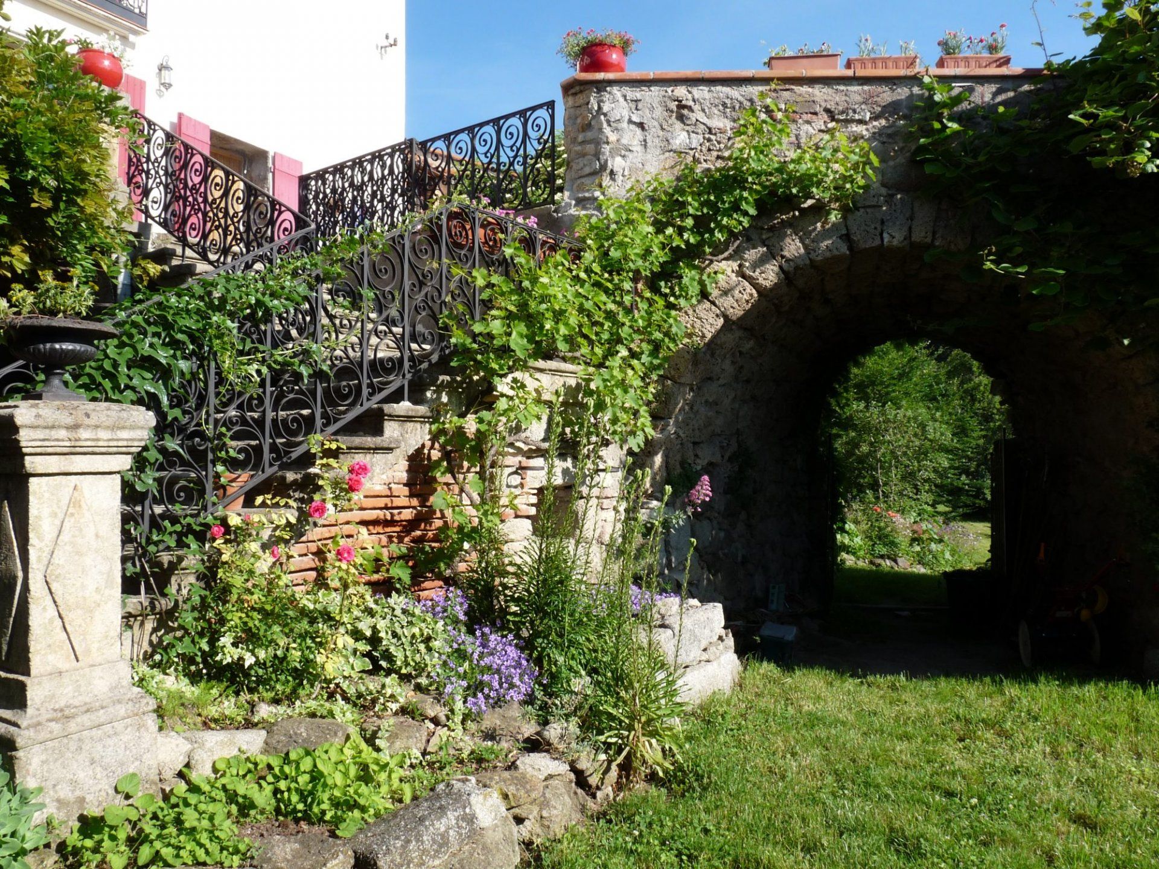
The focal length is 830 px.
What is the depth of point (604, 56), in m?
6.250
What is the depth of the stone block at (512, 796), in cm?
311.5
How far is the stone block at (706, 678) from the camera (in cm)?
466.4
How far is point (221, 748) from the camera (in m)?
2.776
